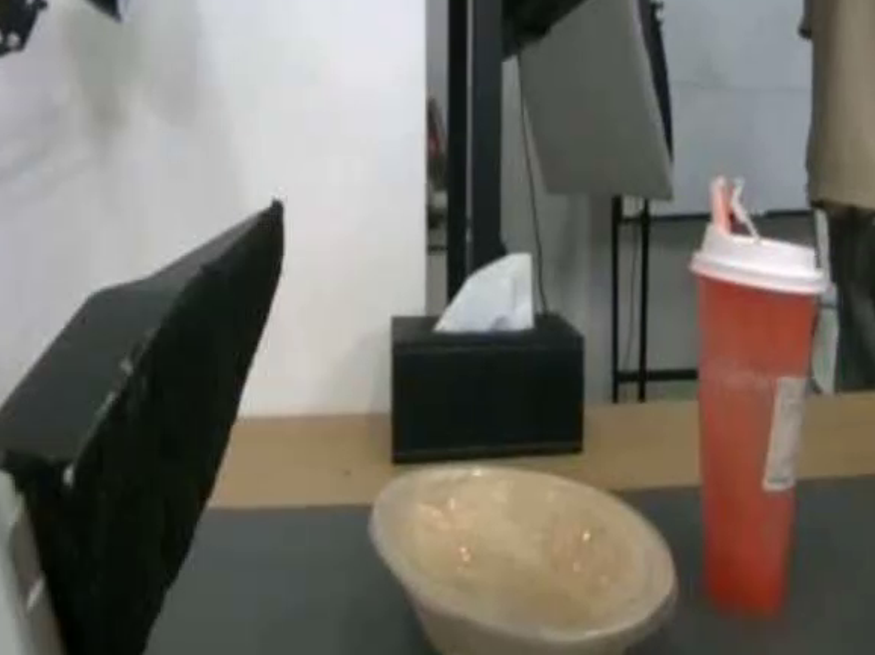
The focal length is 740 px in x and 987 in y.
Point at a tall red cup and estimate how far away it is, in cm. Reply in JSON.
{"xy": [763, 286], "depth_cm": 47.2}
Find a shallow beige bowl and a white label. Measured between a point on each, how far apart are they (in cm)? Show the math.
Shallow beige bowl: pixel (532, 574), depth ≈ 49.4 cm
White label: pixel (789, 412), depth ≈ 49.1 cm
Offset in the image plane ≈ 19.1 cm
Depth offset = 49.4 - 49.1 = 0.3 cm
Distance = √(offset in the image plane² + depth offset²) = √(19.1² + 0.3²) = 19.1 cm
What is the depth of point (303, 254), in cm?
86.1
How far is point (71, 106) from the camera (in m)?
0.818
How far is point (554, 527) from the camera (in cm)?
50.2
